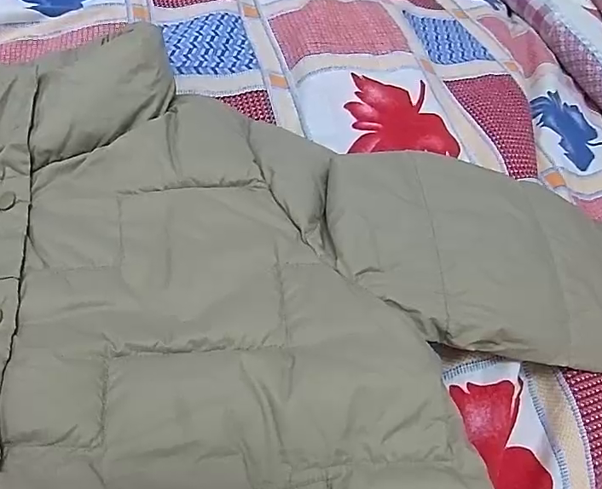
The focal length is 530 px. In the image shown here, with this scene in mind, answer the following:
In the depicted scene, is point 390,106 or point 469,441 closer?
point 469,441

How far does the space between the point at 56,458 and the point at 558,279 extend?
1.136 ft

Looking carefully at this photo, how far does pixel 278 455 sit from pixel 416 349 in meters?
0.099

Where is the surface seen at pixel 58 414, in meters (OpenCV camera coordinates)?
(-0.126, 0.088, 0.245)

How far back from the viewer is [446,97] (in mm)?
504

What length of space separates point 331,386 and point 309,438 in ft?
0.099

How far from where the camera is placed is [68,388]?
0.837ft

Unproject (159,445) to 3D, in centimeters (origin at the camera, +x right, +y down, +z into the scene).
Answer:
(-7.0, 10.1, 24.3)

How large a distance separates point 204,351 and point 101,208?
0.440 ft

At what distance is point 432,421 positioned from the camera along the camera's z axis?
0.274 m

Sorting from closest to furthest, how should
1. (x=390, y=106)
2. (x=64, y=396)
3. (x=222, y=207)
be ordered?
(x=64, y=396) → (x=222, y=207) → (x=390, y=106)

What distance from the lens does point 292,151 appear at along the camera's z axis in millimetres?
398

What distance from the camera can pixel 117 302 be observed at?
0.298 m

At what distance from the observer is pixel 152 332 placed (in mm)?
286

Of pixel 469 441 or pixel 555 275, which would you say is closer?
pixel 469 441

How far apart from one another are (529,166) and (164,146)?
1.042ft

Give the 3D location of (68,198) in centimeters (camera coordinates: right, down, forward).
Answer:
(-16.1, -3.7, 34.7)

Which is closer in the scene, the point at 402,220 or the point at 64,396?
the point at 64,396

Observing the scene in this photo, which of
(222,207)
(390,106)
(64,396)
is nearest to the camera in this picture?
(64,396)

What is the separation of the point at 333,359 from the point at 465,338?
0.279ft

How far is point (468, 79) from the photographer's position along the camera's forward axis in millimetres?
536

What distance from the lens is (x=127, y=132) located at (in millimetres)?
375

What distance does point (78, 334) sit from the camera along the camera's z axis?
27.9cm
